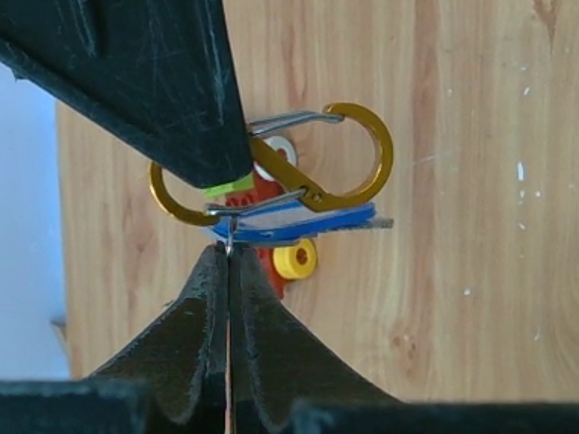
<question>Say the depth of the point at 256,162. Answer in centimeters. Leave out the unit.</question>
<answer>13.1</answer>
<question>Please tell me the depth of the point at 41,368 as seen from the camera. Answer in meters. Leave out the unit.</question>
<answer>0.711</answer>
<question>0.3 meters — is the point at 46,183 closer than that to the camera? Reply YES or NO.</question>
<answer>NO.</answer>
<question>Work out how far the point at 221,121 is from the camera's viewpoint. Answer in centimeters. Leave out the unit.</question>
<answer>12.2</answer>
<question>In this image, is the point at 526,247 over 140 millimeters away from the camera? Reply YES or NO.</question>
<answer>YES.</answer>
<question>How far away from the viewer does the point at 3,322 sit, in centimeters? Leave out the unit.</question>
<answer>67.3</answer>
